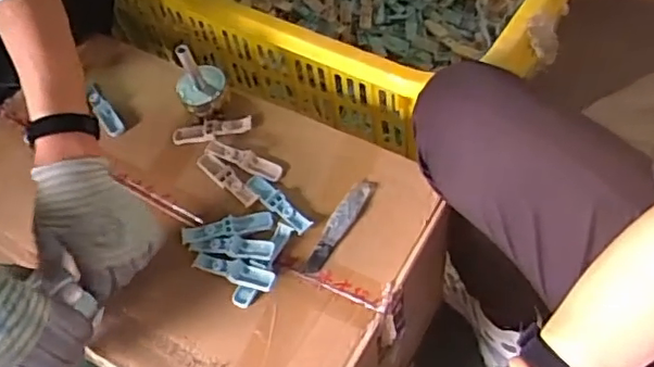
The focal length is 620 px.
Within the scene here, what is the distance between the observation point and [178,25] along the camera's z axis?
0.984 meters

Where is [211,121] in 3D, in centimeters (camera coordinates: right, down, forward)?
(-14.2, -7.6, 75.3)

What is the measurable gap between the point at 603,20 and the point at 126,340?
120.4 cm

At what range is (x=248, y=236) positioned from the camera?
2.195 feet

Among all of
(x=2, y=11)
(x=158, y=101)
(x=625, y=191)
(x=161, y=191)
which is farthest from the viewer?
(x=158, y=101)

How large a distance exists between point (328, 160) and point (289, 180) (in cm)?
5.2

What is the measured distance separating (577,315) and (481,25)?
0.784 meters

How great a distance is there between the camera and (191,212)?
2.313 ft

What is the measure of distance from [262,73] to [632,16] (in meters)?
0.881

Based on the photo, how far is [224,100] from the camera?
760 mm

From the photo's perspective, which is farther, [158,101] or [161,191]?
[158,101]

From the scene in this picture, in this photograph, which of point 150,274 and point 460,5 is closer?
point 150,274

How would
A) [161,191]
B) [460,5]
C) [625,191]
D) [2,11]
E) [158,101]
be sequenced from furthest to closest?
[460,5]
[158,101]
[161,191]
[2,11]
[625,191]

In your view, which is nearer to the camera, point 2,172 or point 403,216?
point 403,216

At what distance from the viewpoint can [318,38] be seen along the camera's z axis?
0.746 meters

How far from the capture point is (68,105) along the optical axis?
0.635 m

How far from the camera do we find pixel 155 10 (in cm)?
100.4

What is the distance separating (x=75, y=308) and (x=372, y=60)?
41.6 cm

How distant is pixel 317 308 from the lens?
24.36 inches

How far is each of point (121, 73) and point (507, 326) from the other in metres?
0.621

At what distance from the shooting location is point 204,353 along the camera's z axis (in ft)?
1.965

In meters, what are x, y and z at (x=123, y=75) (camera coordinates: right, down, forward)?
(-0.270, -0.143, 0.815)

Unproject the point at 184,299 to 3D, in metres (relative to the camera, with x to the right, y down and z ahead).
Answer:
(-0.147, 0.119, 0.634)
